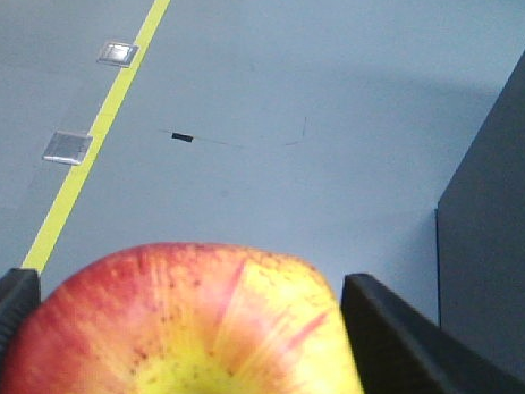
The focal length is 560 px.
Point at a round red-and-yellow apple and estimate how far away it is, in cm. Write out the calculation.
Location: (176, 351)
Edge pixels: (8, 352), (350, 352)
Size in pixels = 350 - 8 = 342 px
True size ≈ 6.2 cm
Depth = focal length × true size / size in pixels = 560 × 6.2 / 342 = 10.2 cm
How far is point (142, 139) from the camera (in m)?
1.66
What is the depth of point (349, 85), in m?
1.81
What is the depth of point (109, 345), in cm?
9.7
